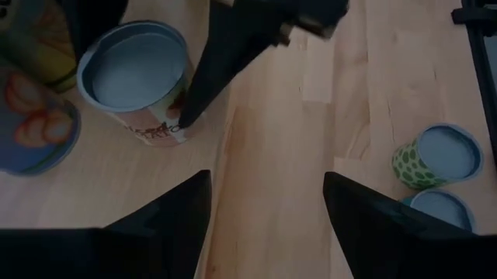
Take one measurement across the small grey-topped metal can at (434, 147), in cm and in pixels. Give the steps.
Physical span ≈ 6.3 cm
Edges: (429, 126), (443, 184)
Apparent span = √((443 − 429)² + (184 − 126)²) = 60 px
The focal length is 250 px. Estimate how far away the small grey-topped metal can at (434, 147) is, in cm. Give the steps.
Distance = focal length × physical span / apparent span = 250 × 6.3 / 60 = 26.2 cm
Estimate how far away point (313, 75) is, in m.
0.370
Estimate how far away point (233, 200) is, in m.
0.309
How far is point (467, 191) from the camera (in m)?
0.297
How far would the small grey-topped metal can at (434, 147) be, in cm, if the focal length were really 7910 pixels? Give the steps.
Distance = focal length × physical span / apparent span = 7910 × 6.3 / 60 = 830.5 cm
